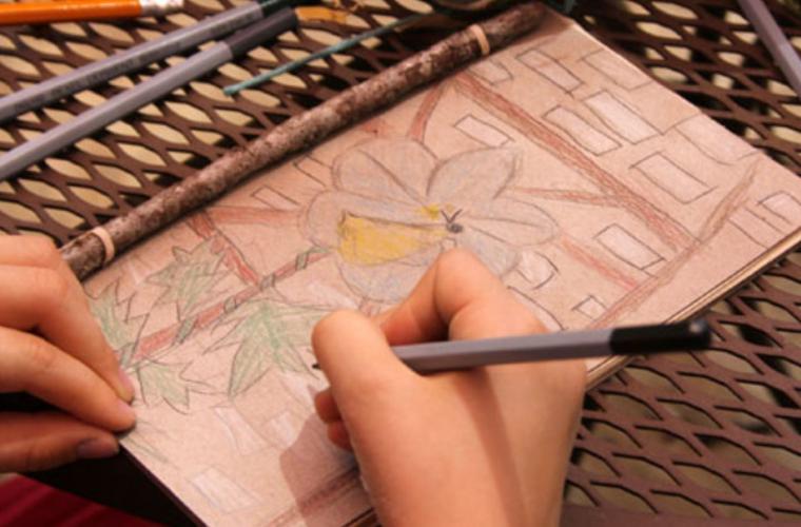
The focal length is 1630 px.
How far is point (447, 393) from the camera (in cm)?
49.6
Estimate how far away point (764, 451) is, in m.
0.547
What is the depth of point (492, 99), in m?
0.621
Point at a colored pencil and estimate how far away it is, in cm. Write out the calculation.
Location: (554, 348)
Endpoints: (317, 367), (709, 335)
Apparent span = sqrt((709 - 317)^2 + (367 - 335)^2) = 393 px
True span: about 11.0 cm
Depth = focal length * true span / apparent span = 1630 * 11.0 / 393 = 45.6 cm
